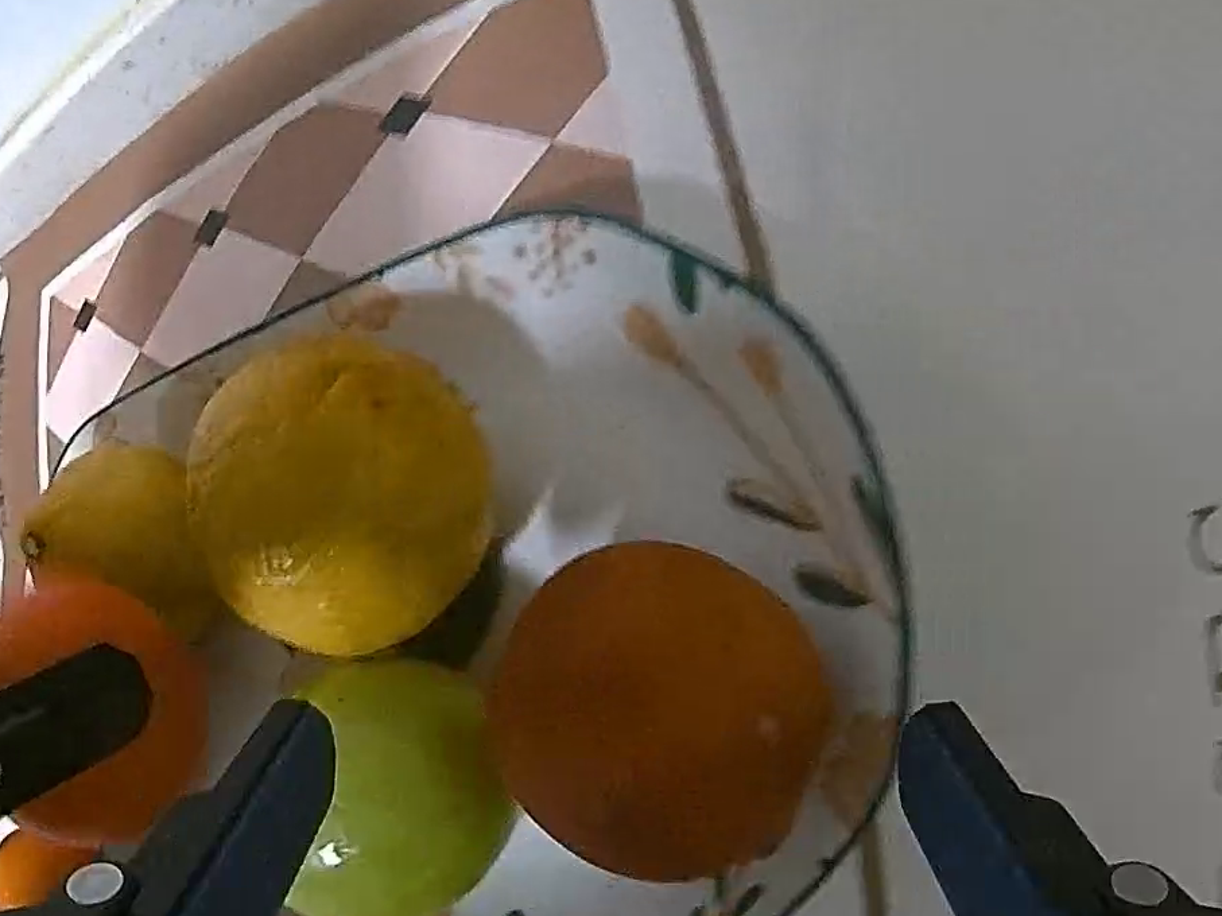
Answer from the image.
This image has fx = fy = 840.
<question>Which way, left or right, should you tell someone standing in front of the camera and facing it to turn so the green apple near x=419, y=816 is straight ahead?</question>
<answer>Right.</answer>
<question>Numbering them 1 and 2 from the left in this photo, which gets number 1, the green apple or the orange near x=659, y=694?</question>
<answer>The green apple.</answer>
